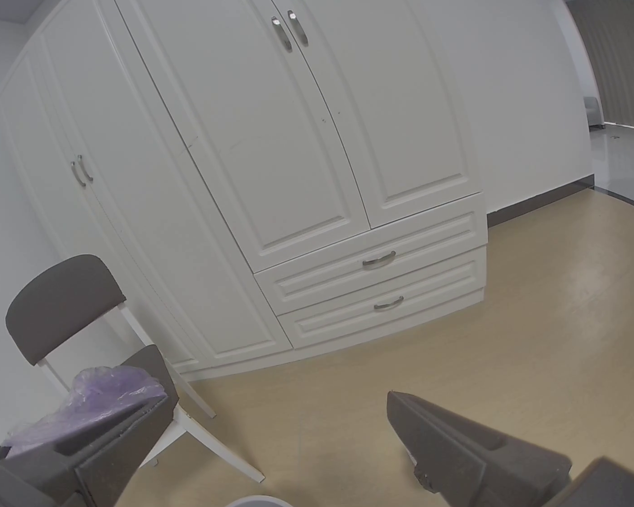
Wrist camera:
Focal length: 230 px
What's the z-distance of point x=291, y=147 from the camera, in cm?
61.7 cm
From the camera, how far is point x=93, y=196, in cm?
58.8 cm
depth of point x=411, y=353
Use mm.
781 mm
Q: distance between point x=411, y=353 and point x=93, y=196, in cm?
126.5 cm
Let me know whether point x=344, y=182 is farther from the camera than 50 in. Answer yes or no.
no
